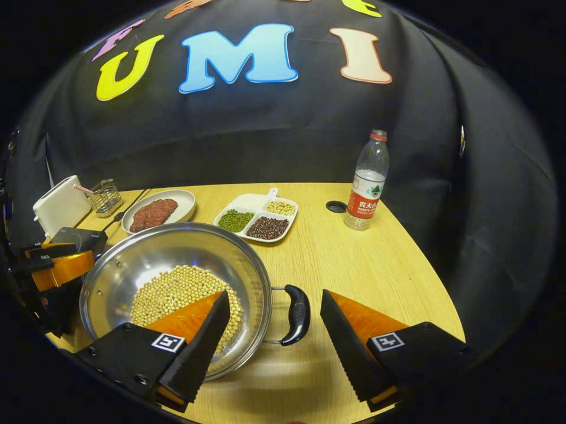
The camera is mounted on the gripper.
- How much more distant than the surface at (173, 275) is the surface at (421, 122) (centimeters)?
= 19.6
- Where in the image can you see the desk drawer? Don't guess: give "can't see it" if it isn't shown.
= can't see it
- Point to a pot, then give the depth in centimeters. Don't guess: give "can't see it" if it isn't shown.
= (157, 252), 26.3 cm
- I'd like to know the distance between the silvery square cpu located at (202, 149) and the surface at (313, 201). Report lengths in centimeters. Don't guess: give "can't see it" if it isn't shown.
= can't see it
